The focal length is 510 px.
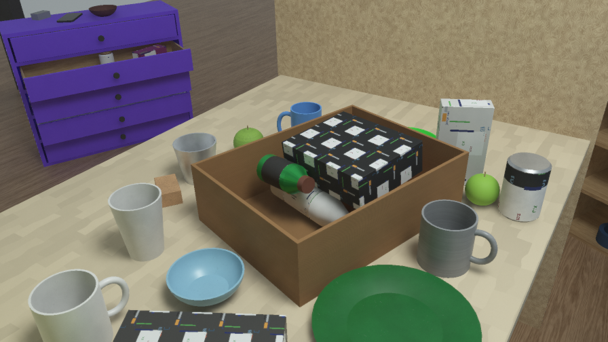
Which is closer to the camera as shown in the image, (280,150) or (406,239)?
(406,239)

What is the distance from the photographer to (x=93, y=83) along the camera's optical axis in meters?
2.219

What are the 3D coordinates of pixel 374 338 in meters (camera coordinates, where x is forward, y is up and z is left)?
(0.700, -0.231, -0.098)

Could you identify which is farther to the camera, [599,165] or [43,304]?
[599,165]

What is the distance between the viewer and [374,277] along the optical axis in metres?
0.793

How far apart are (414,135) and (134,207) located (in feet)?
1.775

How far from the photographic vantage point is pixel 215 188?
852mm

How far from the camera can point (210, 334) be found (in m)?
0.630

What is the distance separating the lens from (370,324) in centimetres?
72.1

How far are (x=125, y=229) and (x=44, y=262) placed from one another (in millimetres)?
173

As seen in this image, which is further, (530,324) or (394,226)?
(530,324)

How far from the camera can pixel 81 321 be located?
0.650 metres

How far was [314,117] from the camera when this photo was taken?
111.3 cm

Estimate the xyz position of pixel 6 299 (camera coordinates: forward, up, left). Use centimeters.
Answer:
(78.7, -19.9, 46.1)

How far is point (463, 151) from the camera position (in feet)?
3.012

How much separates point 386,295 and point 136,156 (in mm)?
700

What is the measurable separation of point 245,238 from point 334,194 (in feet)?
0.564

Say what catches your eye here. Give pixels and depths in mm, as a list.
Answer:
- box (467, 129): 981 mm
- bowl (205, 276): 816 mm
